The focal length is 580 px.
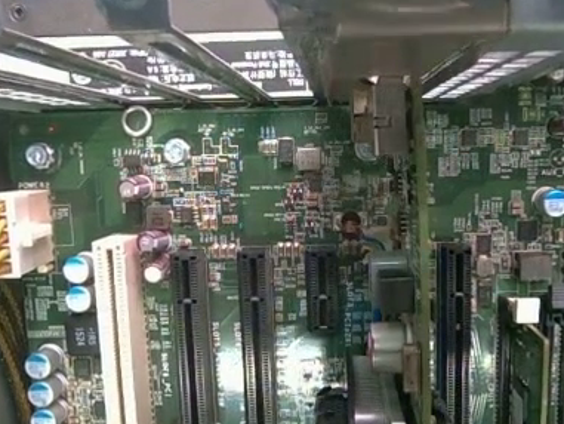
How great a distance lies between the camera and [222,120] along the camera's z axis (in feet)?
0.59

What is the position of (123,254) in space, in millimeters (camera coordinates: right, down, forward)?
(-45, 12, 174)

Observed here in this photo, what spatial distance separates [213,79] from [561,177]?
0.11 m

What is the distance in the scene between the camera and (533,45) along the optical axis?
76 millimetres

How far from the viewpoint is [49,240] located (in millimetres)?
184

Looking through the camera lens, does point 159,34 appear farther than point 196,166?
No

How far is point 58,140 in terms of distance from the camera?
18.5cm

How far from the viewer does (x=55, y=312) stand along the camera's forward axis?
0.627ft

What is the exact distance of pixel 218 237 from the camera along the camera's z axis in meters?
0.18

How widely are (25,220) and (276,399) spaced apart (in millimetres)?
92

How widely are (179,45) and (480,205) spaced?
12.1 centimetres

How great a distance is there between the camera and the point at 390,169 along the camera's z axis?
17.5 centimetres

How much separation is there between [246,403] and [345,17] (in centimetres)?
14.7

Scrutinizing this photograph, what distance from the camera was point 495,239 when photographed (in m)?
0.18

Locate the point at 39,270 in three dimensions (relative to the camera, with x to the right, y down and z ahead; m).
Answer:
(-0.074, 0.018, 0.188)

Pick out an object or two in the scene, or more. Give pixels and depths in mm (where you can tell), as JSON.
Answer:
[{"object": "gpu", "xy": [424, 316]}, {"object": "white power plug", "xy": [18, 233], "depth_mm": 168}, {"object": "green motherboard", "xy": [264, 272], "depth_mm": 181}]

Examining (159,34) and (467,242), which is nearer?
(159,34)

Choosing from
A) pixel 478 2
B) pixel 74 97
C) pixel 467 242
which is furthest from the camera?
pixel 467 242
